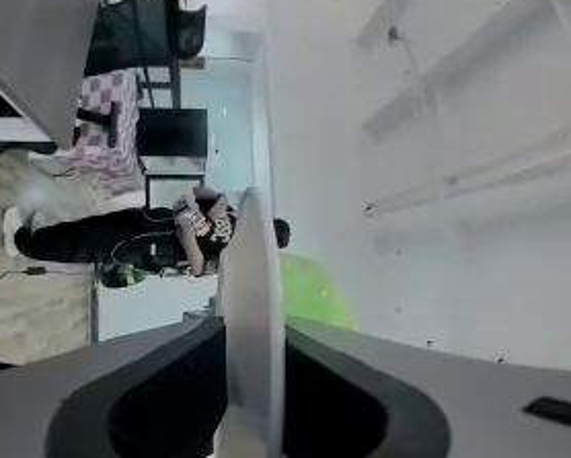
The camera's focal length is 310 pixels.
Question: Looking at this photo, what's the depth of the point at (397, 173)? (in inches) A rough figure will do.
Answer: Approximately 130 in

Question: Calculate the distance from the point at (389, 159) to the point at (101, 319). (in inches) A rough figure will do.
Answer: Approximately 137 in

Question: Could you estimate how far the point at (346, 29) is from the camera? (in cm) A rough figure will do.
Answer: Approximately 378 cm

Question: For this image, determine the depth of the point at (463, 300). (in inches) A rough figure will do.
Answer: Approximately 100 in

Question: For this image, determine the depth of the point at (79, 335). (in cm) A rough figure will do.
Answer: Approximately 232 cm

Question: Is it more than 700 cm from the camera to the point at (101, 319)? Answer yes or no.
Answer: No

